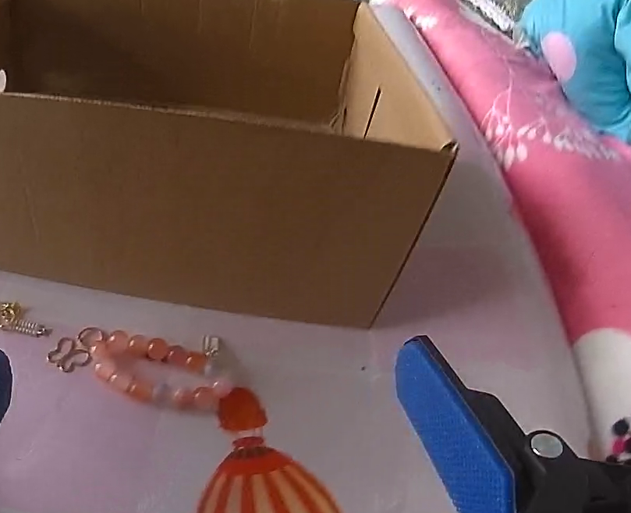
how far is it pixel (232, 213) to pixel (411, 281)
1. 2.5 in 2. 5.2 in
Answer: 2
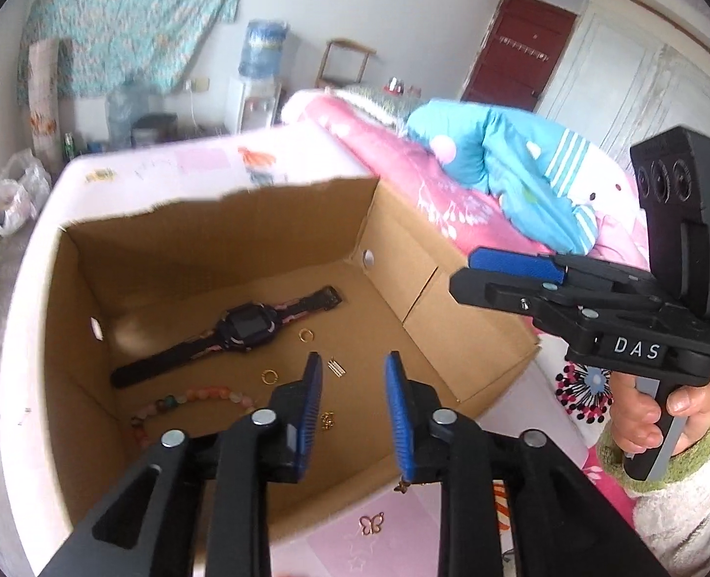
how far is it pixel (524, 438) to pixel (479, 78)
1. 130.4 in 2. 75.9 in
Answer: 1
